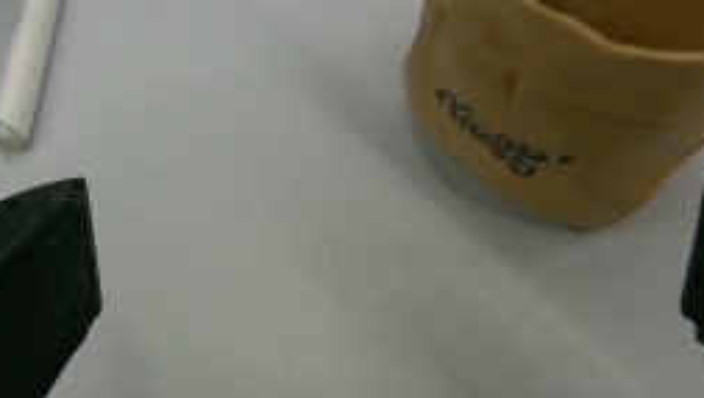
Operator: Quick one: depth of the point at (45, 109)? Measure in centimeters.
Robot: ~21.0 centimeters
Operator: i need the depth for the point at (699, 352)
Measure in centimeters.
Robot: ~15.8 centimeters
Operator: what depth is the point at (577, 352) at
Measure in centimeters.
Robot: ~16.1 centimeters
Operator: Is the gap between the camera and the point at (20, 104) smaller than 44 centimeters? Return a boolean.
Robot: true
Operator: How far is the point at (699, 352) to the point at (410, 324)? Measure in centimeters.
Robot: ~7.3 centimeters
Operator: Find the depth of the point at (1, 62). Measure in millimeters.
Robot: ~222 millimeters
